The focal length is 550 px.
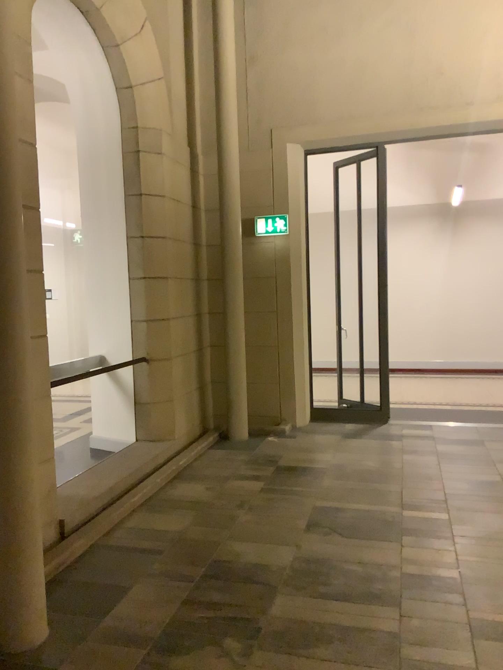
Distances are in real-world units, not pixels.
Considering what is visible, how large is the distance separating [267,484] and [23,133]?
10.1 feet

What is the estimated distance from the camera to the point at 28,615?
2432 millimetres

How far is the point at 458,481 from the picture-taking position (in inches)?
167

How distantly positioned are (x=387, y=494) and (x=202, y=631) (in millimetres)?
1968

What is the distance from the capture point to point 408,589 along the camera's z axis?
2797 millimetres

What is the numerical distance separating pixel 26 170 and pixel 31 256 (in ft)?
1.22

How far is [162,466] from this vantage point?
15.6ft

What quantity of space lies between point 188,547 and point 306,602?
0.91 meters

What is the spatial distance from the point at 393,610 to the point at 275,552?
81cm

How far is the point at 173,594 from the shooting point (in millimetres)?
2820

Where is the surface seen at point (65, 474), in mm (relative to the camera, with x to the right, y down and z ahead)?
(-1508, 1193, 4527)

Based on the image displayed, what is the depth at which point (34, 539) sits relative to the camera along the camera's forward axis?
2.44 m

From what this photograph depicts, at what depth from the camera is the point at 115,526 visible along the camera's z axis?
363 centimetres

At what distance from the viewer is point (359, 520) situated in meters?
3.62

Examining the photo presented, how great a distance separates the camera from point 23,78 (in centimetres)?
239

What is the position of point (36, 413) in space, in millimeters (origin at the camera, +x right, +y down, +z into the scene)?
(-947, 381, 2459)

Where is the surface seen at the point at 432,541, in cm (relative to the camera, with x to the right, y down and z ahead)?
(108, 127, 330)
